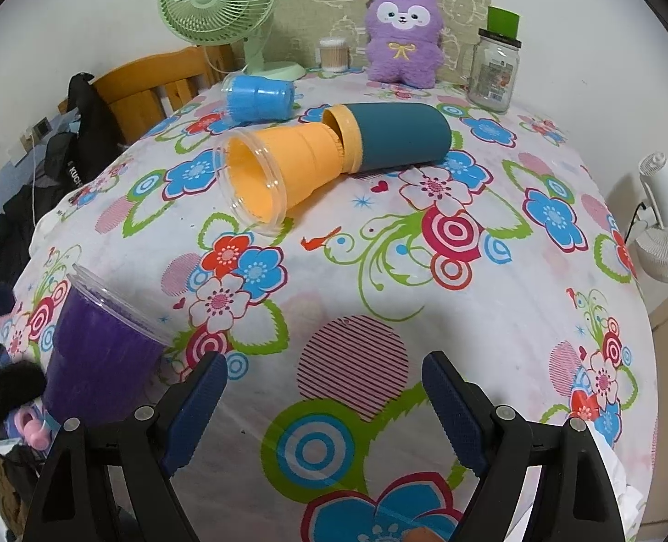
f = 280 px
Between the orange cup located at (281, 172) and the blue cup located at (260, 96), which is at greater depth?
blue cup
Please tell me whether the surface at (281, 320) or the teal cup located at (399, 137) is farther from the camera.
teal cup located at (399, 137)
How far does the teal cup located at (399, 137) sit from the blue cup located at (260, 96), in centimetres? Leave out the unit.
18.4
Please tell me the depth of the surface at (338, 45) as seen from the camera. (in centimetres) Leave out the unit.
42.1
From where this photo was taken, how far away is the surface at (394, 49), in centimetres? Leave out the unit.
35.8
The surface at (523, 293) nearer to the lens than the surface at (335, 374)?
no
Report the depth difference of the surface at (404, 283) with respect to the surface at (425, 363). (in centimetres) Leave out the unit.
6.3
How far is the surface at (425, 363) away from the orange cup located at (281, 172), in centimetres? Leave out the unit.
12.8
